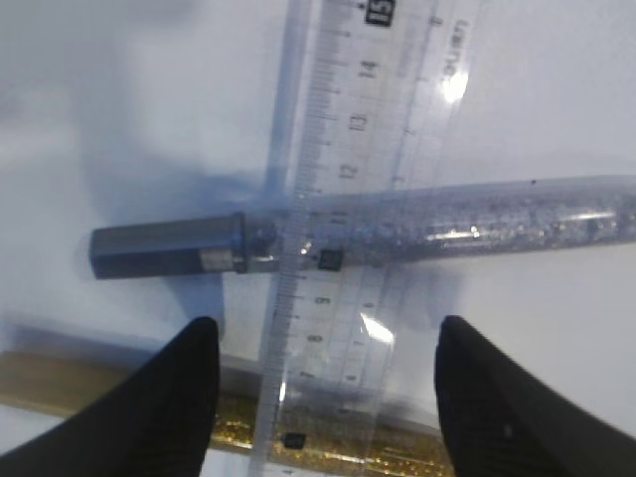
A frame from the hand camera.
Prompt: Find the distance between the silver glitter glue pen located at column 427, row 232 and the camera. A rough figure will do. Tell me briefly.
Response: That's 109 millimetres.

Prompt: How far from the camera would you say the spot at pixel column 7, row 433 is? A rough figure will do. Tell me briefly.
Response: 130 millimetres, roughly.

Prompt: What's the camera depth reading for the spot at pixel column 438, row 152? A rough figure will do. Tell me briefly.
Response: That's 110 millimetres.

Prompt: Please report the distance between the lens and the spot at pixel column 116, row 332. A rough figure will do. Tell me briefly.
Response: About 122 millimetres from the camera.

